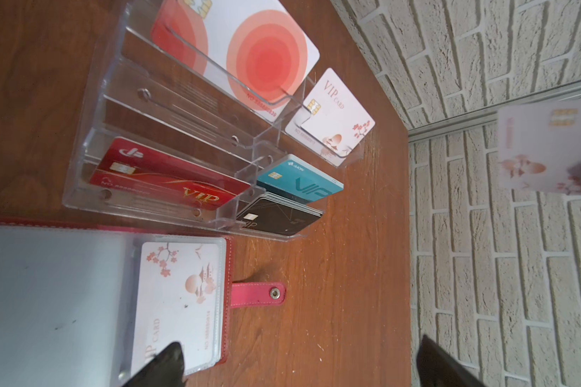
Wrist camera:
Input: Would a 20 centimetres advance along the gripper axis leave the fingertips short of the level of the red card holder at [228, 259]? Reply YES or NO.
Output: NO.
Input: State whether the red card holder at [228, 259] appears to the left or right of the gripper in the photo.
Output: Left.
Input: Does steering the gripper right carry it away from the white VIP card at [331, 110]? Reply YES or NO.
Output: NO.
